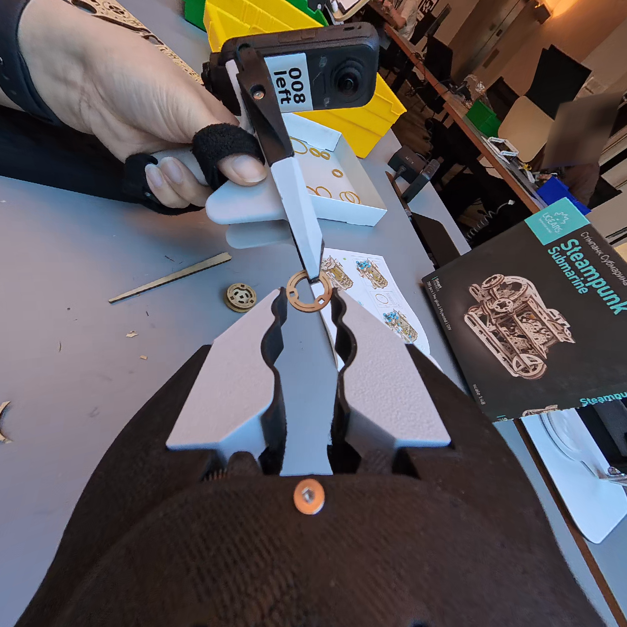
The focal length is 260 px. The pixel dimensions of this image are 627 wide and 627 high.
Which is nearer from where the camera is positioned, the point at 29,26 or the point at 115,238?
the point at 29,26

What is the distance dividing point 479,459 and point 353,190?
1.475ft

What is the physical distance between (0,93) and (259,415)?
0.270 meters

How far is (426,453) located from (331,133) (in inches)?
20.22

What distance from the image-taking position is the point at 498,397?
0.948 feet

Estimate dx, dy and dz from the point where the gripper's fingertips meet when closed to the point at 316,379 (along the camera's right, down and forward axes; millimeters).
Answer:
(4, 72, 80)

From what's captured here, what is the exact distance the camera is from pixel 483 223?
1.576 meters

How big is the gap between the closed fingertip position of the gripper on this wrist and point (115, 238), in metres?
0.174

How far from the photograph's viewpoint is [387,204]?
0.480 meters

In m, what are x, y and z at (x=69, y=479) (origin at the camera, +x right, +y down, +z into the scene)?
(-0.126, 0.086, 0.136)

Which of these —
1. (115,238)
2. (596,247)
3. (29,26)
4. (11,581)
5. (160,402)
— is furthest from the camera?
(596,247)

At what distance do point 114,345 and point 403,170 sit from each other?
0.595 meters

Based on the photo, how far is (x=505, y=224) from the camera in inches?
59.50

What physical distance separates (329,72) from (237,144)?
0.106 m

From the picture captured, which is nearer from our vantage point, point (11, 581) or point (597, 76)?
point (11, 581)

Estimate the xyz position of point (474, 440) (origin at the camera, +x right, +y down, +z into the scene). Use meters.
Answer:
(0.039, 0.031, 0.064)

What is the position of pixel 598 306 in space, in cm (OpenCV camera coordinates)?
(27.0, -0.7, 24.9)

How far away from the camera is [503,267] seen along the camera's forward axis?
312 mm

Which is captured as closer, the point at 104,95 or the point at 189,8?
the point at 104,95

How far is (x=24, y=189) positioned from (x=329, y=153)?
1.345 ft

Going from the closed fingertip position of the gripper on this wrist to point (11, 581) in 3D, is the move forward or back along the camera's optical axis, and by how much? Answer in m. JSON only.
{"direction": "back", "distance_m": 0.039}

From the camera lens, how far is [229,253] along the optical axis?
25.8cm

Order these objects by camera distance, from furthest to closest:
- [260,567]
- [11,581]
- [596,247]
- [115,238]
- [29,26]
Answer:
1. [596,247]
2. [115,238]
3. [29,26]
4. [11,581]
5. [260,567]

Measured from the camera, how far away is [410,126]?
3.915 meters

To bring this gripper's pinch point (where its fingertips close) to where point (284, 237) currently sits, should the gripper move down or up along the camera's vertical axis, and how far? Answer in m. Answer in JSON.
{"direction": "up", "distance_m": 0.038}

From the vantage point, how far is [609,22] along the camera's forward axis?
3.429 metres

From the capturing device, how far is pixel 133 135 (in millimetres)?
170
